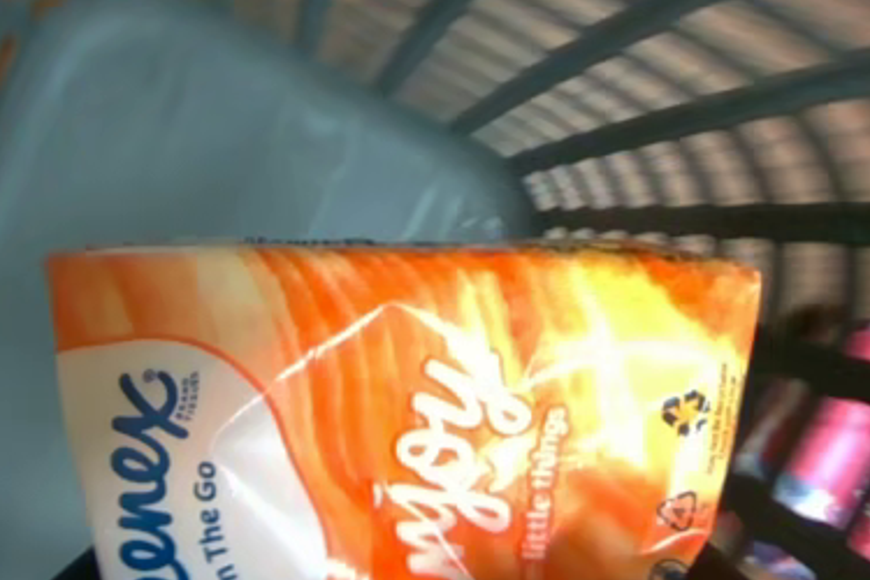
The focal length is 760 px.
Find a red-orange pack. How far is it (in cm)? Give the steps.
Position in the image: (400, 437)
Edge pixels: (80, 470), (725, 467)
Size in the image = sqrt((725 - 80)^2 + (470 - 467)^2) = 645 px
Actual size: about 5.7 cm
Depth = focal length * actual size / size in the image = 760 * 5.7 / 645 = 6.7 cm
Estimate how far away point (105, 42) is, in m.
0.308
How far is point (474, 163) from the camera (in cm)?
33.2
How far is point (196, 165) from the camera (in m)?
0.322
